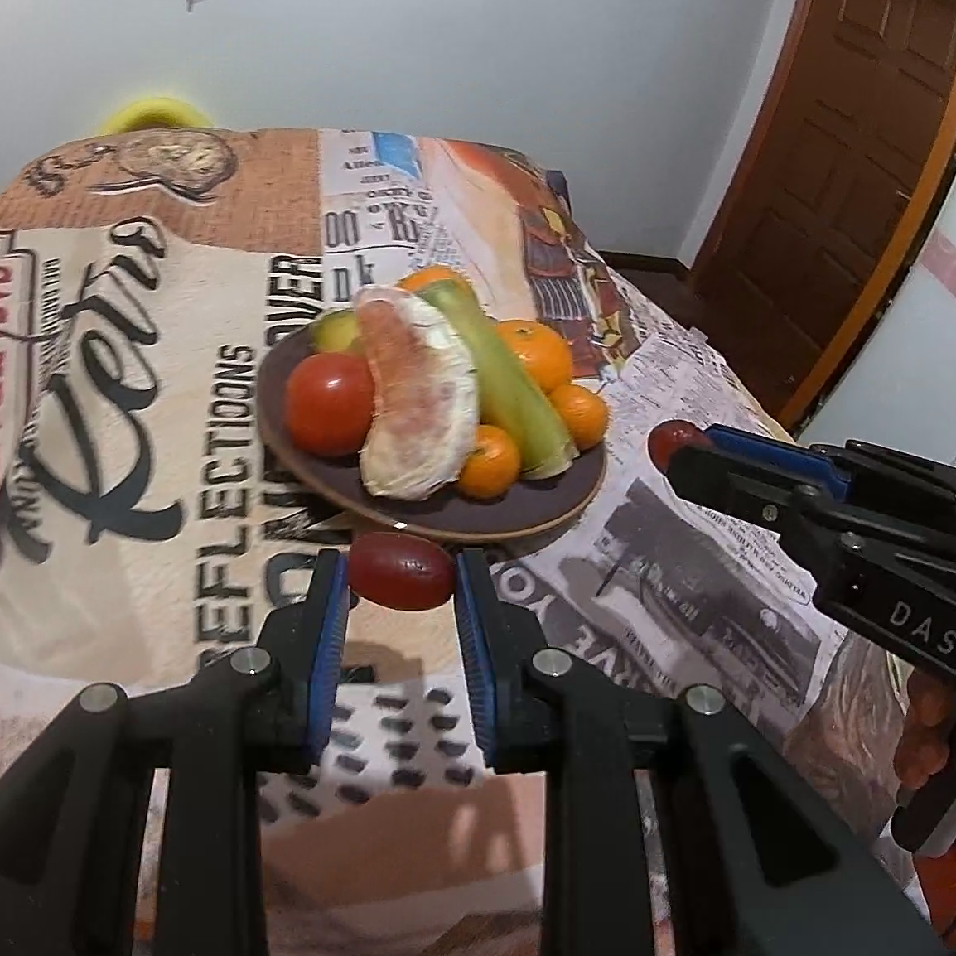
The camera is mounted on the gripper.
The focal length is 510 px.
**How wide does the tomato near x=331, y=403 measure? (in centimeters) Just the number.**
3.9

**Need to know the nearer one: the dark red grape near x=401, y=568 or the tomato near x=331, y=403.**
dark red grape

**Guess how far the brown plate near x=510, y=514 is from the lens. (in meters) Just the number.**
0.227

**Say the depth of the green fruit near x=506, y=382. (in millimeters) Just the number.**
239

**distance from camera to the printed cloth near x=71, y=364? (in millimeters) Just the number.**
230

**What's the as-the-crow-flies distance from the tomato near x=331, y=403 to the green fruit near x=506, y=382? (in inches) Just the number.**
3.3

